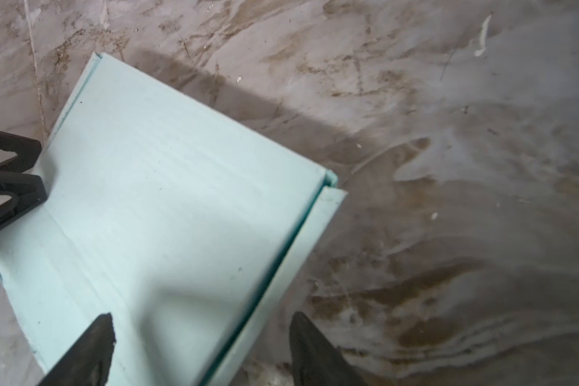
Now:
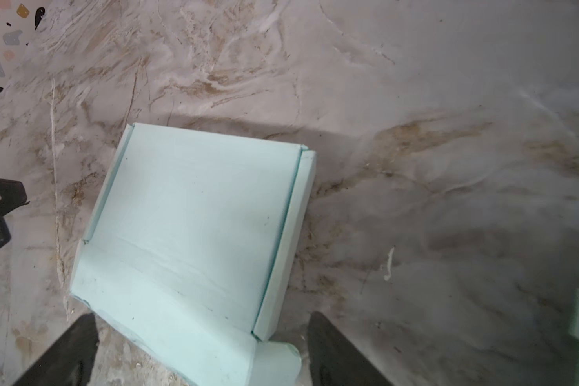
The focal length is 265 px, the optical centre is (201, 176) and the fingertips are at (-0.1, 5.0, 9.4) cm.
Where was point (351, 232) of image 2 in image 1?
[427, 11]
